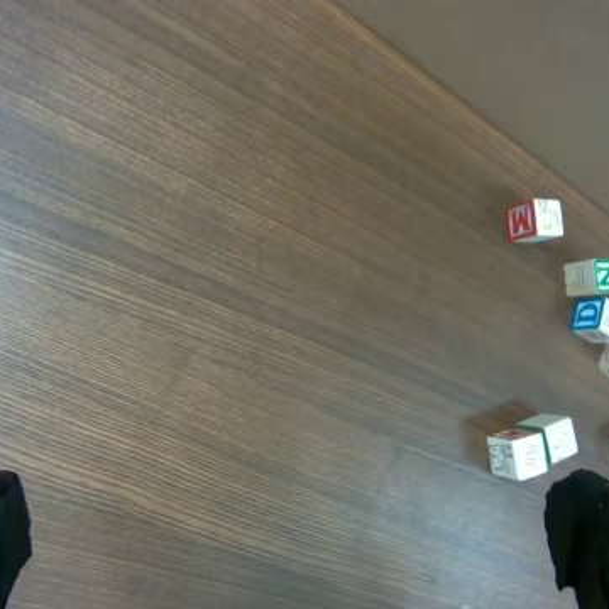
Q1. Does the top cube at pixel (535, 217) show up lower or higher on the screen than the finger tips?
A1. higher

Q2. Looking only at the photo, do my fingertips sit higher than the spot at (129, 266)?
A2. no

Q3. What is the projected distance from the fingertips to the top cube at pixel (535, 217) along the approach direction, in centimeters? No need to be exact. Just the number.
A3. 36

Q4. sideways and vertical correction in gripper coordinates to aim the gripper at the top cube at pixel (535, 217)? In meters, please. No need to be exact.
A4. 0.19 to the right, 0.06 down

